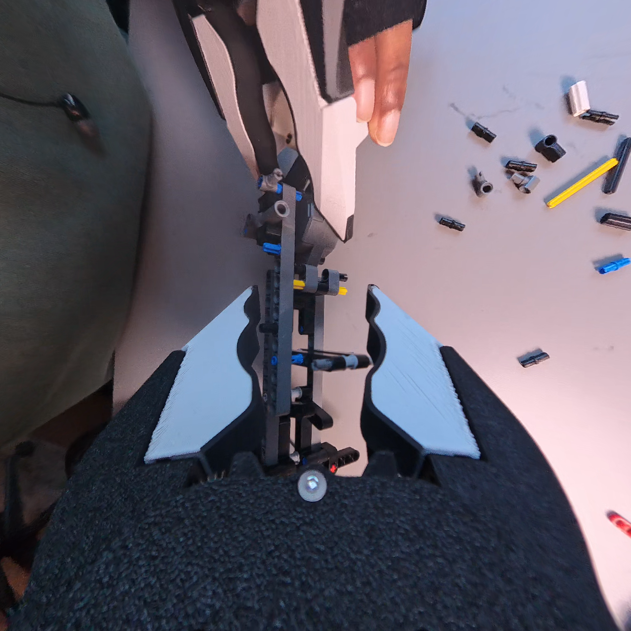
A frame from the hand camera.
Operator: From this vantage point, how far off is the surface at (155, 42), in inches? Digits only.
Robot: 8.4
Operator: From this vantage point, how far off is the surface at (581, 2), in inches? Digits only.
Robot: 6.1
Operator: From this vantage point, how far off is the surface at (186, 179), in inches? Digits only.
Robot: 8.7
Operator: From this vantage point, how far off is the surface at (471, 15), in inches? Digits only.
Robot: 6.6
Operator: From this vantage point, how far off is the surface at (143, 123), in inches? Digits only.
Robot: 8.3
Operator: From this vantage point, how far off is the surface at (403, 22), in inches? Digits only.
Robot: 3.9
